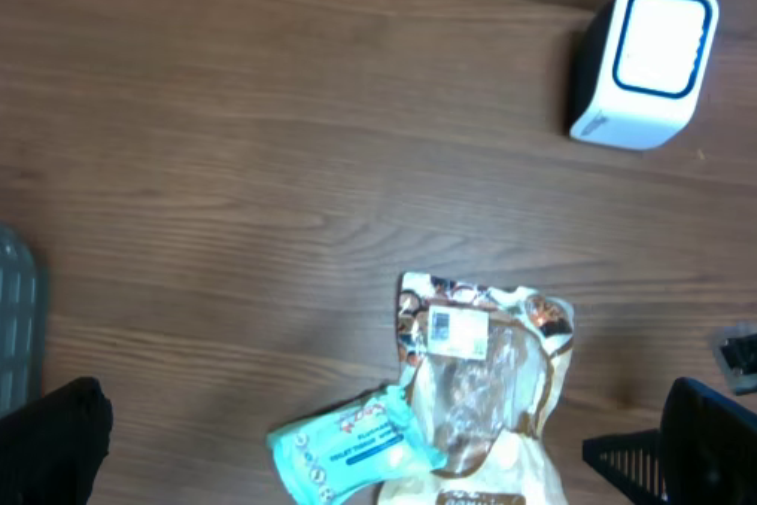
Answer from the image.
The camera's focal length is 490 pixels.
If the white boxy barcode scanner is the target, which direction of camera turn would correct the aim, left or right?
Right.
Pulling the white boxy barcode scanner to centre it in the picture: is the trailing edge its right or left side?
Right.
